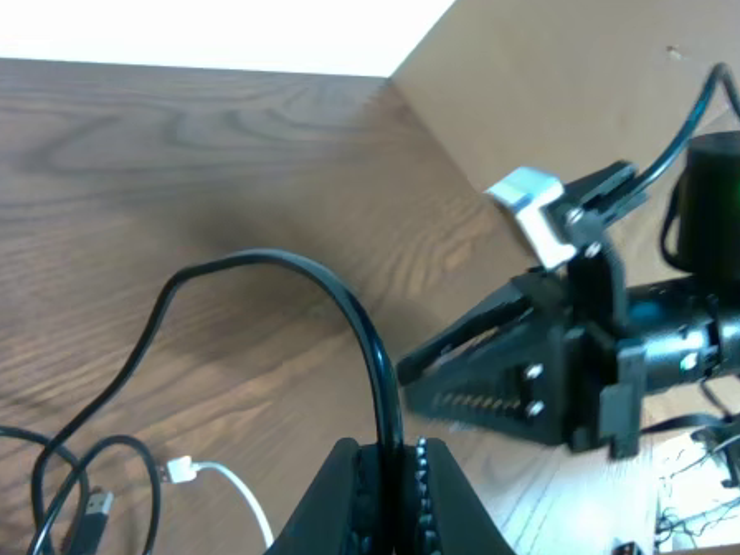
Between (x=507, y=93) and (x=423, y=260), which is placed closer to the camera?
(x=423, y=260)

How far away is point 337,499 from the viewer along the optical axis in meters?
0.070

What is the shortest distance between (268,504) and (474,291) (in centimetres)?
46.5

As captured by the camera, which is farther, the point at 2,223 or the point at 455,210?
the point at 455,210

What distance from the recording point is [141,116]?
20.20 inches

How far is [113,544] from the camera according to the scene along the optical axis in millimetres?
303

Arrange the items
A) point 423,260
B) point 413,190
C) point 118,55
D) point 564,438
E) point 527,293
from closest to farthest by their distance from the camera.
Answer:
1. point 564,438
2. point 527,293
3. point 118,55
4. point 423,260
5. point 413,190

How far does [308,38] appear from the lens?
0.718 meters

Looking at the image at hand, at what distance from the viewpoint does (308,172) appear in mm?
649

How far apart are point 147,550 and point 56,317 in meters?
0.158

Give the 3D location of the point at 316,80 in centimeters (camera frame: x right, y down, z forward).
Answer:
(-7.9, -29.4, 80.5)

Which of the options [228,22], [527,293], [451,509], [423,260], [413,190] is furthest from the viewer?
[413,190]

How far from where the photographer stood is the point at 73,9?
1.466 ft

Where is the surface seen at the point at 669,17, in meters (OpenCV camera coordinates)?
(0.446, -0.387, 0.774)

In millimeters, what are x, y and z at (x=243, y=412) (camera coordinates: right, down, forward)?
(-95, 101, 407)

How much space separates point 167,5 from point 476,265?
0.520 metres

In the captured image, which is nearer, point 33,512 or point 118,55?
point 33,512

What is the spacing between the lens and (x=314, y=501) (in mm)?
69

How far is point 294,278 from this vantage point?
53.0 cm

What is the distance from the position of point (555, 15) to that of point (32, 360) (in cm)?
85.8

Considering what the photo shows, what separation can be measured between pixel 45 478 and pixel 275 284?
247 mm

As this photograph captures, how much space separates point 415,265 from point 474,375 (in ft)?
1.473

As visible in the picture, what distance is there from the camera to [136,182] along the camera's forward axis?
1.523 ft
